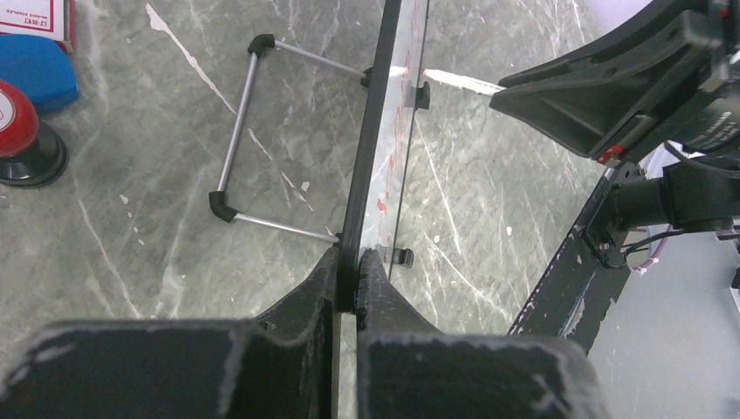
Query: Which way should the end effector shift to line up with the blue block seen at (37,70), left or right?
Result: left
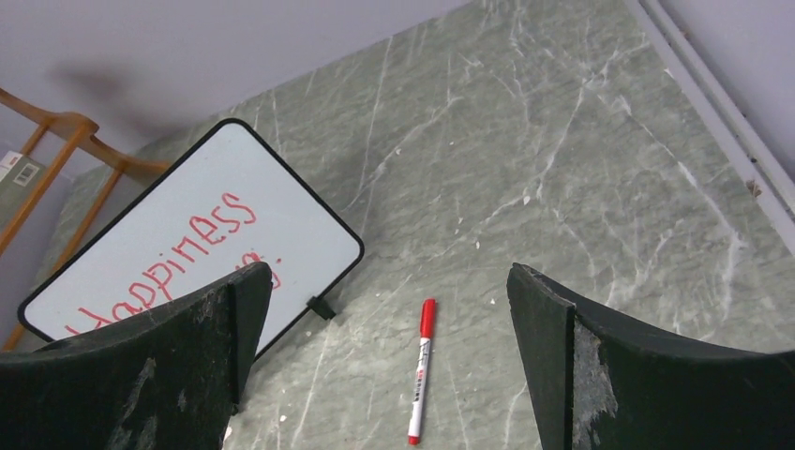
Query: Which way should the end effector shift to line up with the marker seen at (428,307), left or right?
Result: right
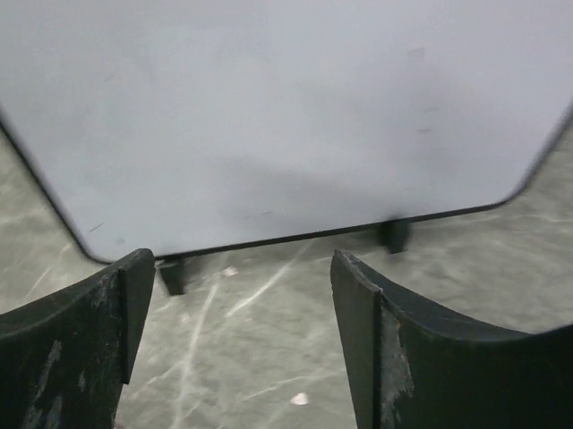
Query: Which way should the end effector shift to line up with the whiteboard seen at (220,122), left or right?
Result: left
